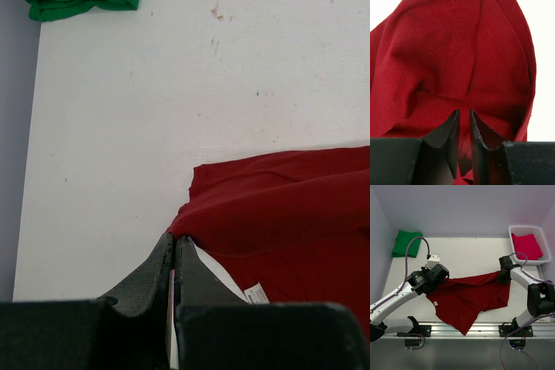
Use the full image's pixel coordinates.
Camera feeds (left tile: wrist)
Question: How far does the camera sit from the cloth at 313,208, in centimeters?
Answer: approximately 24.2 centimeters

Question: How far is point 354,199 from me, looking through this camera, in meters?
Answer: approximately 0.249 meters

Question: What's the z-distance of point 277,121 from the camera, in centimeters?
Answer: approximately 35.7 centimeters

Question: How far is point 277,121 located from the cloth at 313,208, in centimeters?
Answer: approximately 14.9 centimeters

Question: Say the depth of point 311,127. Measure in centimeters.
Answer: approximately 34.3 centimeters

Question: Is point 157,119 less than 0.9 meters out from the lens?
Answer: yes

